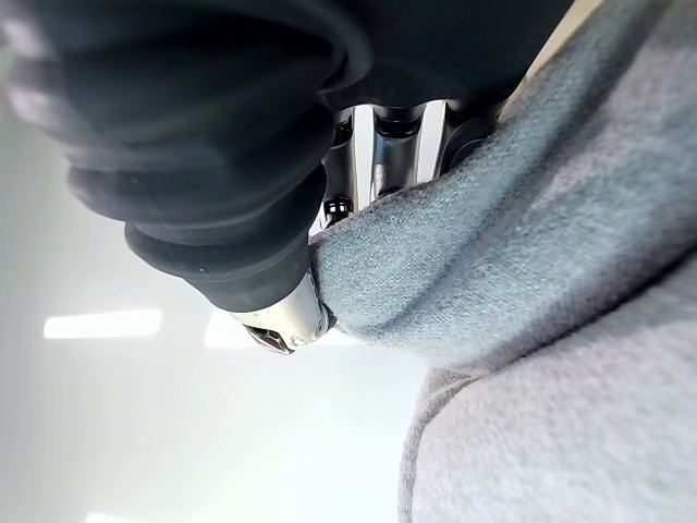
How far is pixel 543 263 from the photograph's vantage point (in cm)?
7.2

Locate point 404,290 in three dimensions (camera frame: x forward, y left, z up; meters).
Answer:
(0.075, -0.015, -0.004)

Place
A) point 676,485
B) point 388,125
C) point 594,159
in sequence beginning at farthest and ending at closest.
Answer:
point 388,125
point 594,159
point 676,485

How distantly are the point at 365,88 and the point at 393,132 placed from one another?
4.6 cm

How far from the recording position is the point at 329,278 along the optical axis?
0.083 metres

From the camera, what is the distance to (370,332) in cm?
8.8

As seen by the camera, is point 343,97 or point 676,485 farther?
point 343,97

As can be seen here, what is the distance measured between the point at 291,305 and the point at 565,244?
0.061 m

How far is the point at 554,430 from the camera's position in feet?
0.208

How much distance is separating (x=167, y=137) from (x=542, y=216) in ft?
0.239

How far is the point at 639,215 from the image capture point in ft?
0.197

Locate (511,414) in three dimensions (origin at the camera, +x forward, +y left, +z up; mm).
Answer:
(73, -38, -31)

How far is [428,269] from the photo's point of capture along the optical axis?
0.071m

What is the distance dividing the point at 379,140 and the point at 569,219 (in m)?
0.073

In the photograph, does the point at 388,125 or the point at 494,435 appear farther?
the point at 388,125

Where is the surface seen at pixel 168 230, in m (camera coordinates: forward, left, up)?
(0.065, 0.034, 0.009)

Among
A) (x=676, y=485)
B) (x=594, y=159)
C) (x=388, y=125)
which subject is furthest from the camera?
(x=388, y=125)

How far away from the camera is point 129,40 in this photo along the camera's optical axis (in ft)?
0.123

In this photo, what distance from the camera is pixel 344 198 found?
0.128m

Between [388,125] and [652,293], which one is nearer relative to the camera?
[652,293]

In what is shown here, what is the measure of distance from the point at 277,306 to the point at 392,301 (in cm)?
2.7

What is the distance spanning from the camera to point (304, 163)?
0.059 meters
